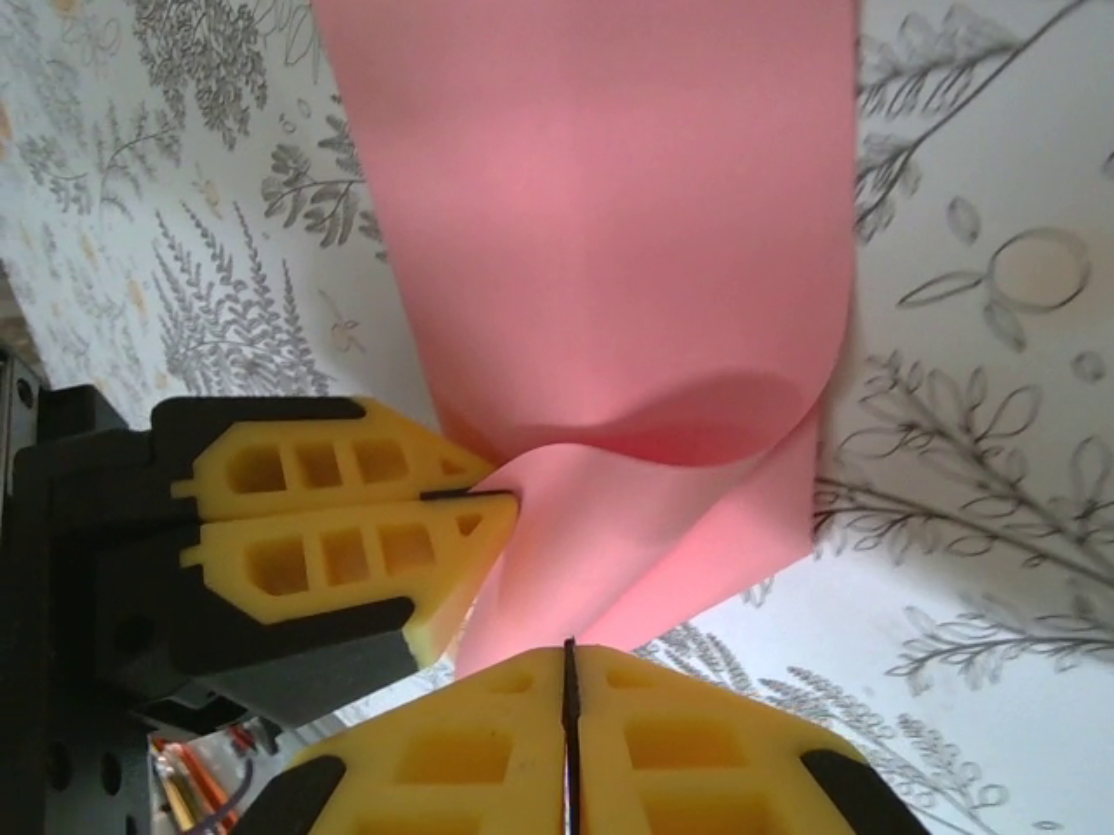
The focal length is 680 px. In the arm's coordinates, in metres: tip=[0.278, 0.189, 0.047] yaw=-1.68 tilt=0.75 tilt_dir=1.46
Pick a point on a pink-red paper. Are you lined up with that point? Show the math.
Pink-red paper: pixel (610, 181)
Where the gripper would land, going straight down: (709, 556)
Offset right in the picture ≈ -0.024 m
Offset up in the picture ≈ 0.060 m
Picture right, in the arm's axes = (cos(yaw), sin(yaw)) = (cos(-1.68), sin(-1.68)) = (-0.109, -0.994)
Picture up, in the arm's axes = (-sin(yaw), cos(yaw)) = (0.994, -0.109)
Move = offset right × picture right + offset up × picture up = -0.024 × (-0.109, -0.994) + 0.060 × (0.994, -0.109) = (0.062, 0.017) m
Target = tip + move = (0.278, 0.189) + (0.062, 0.017) = (0.340, 0.206) m
Distance to move = √(0.062² + 0.017²) = 0.064 m
Lined up (within 0.02 m)? 0.064 ≥ 0.02, so no
